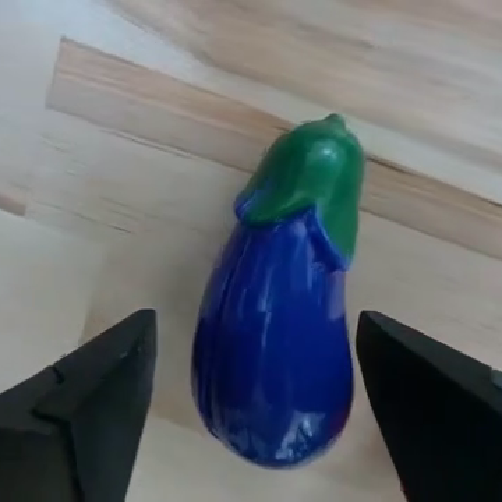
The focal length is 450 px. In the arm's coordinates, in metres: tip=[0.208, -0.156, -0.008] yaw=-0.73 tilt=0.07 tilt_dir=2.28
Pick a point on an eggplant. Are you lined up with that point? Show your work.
Eggplant: pixel (280, 324)
Spot straight below the gripper: (267, 334)
Gap right in the picture ≈ 0.001 m
Gap up in the picture ≈ 0.013 m
Picture right, in the arm's axes = (cos(yaw), sin(yaw)) = (cos(-0.73), sin(-0.73)) = (0.745, -0.667)
Picture up, in the arm's axes = (-sin(yaw), cos(yaw)) = (0.667, 0.745)
Move = gap right × picture right + gap up × picture up = 0.001 × (0.745, -0.667) + 0.013 × (0.667, 0.745) = (0.009, 0.009) m
Target = tip + move = (0.208, -0.156) + (0.009, 0.009) = (0.217, -0.147) m
Length of the move = √(0.009² + 0.009²) = 0.013 m
Lined up (within 0.02 m)? 0.013 < 0.02, so yes
